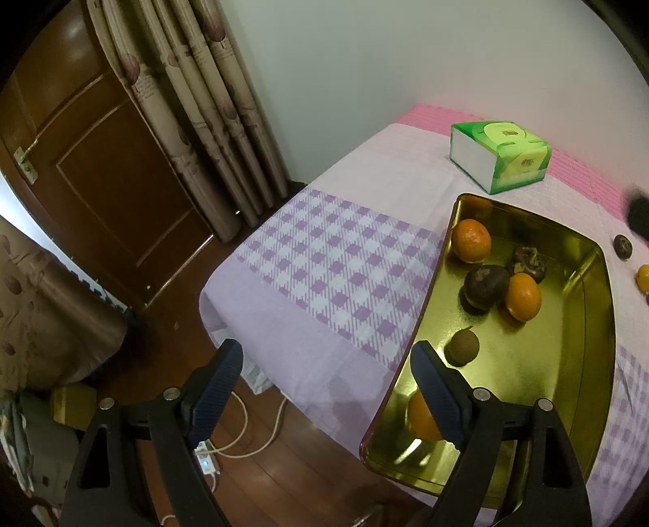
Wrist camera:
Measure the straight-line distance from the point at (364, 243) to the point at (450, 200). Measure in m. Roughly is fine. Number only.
0.12
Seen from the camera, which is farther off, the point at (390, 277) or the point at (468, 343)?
point at (390, 277)
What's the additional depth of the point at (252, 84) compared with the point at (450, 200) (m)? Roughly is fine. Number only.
0.48
